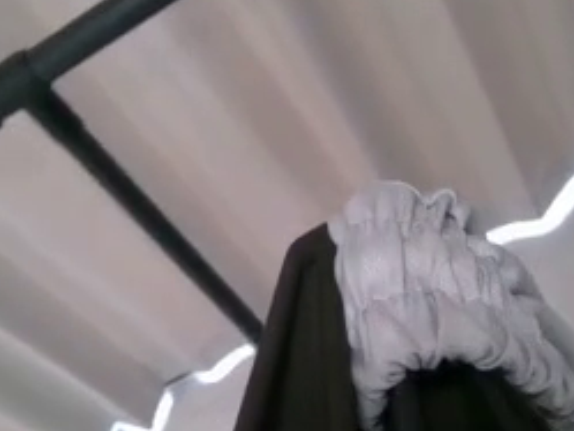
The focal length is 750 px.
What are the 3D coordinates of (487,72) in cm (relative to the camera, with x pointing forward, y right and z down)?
(131.9, 35.3, -24.9)

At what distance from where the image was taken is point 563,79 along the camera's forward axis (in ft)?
4.443

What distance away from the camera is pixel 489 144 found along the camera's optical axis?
4.688 feet

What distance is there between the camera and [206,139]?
1295 millimetres

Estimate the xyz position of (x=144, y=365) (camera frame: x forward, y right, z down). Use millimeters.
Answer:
(1610, -312, 330)

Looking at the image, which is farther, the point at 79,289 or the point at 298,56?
the point at 79,289

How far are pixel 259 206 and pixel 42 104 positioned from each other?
3.015 feet

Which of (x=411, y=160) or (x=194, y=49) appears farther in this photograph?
(x=411, y=160)

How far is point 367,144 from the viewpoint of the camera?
1360 mm

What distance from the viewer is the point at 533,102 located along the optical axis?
139.1cm

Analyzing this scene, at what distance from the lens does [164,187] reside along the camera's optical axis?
1.332 m

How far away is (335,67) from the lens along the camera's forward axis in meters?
1.255

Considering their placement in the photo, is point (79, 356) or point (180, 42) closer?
point (180, 42)

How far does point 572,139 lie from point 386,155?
38.9 centimetres

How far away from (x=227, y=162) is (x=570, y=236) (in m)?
0.730

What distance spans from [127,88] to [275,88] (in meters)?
0.243

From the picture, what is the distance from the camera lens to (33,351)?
147.7cm

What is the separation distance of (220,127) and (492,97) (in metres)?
0.495

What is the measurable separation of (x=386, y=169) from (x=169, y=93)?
42.0 centimetres

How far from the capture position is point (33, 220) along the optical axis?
1312 mm

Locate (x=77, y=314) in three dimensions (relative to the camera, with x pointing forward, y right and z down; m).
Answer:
(1.471, -0.417, 0.199)
